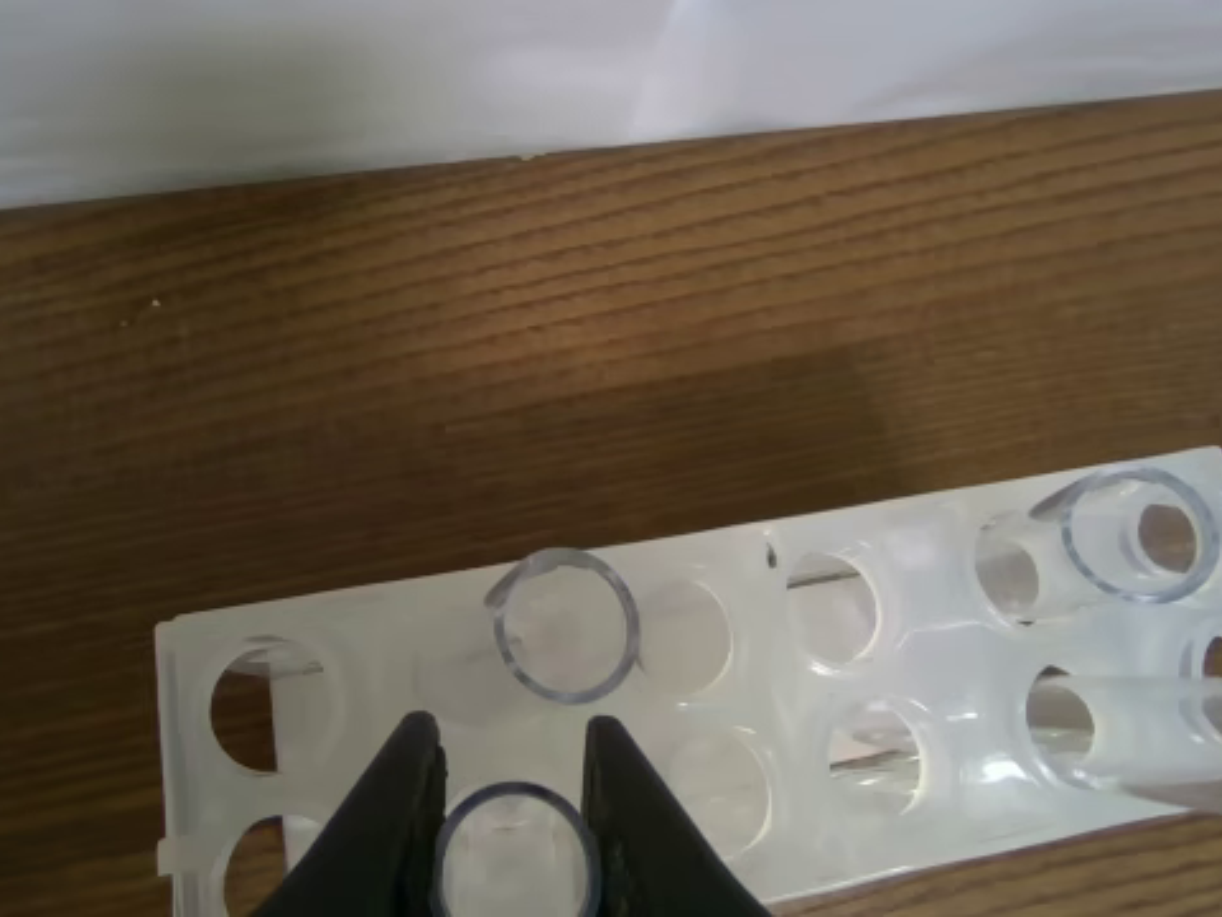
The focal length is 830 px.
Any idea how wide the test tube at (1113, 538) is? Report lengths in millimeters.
20 millimeters.

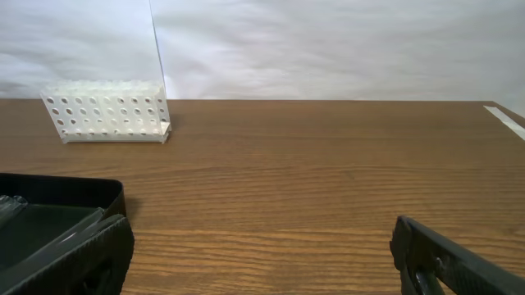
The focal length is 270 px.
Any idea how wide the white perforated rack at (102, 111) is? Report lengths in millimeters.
102 millimeters.

